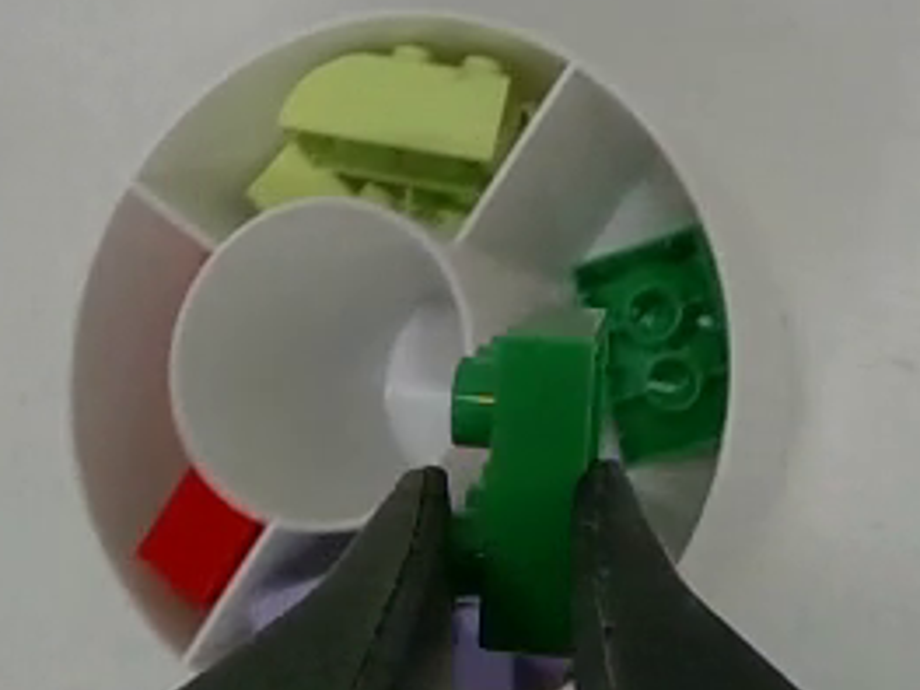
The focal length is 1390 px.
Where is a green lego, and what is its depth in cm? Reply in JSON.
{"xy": [529, 415], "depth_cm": 14.8}
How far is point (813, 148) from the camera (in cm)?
35.1
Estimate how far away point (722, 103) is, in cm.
35.9
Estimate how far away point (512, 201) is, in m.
0.28
